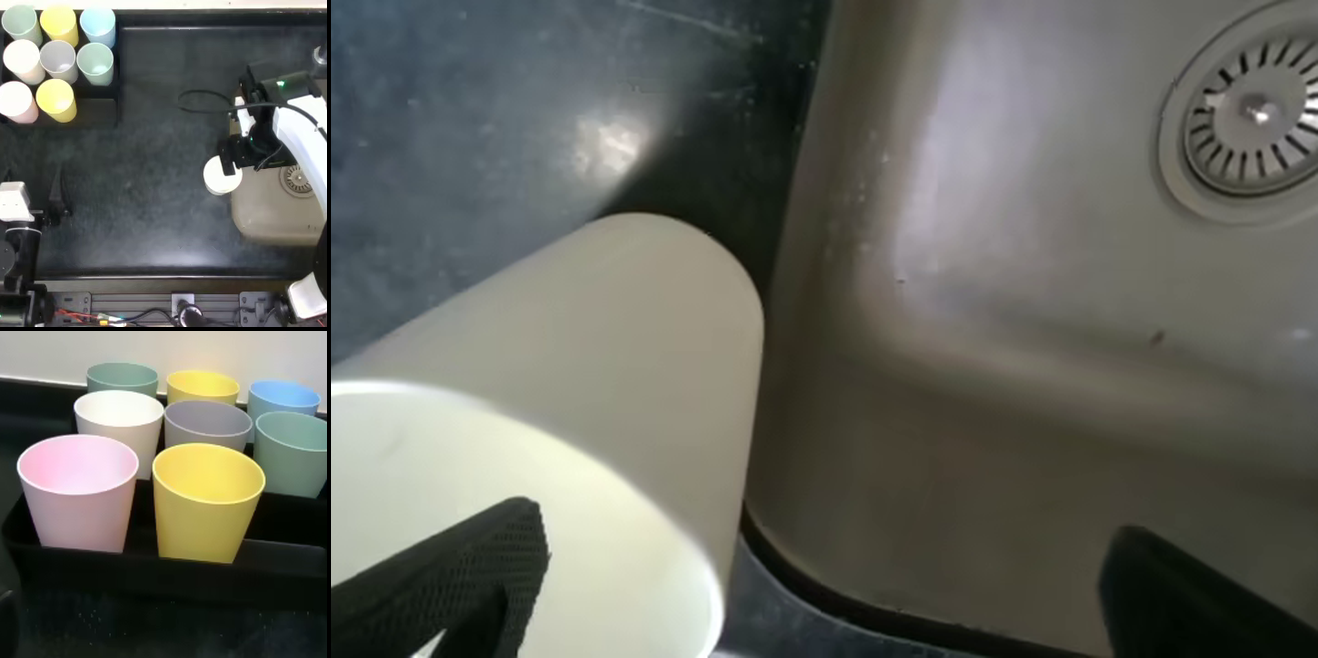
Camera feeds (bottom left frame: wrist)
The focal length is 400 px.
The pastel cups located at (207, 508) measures 6.8 cm across.
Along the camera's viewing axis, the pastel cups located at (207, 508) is 24.6 cm out.
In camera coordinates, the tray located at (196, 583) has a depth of 27.5 cm.
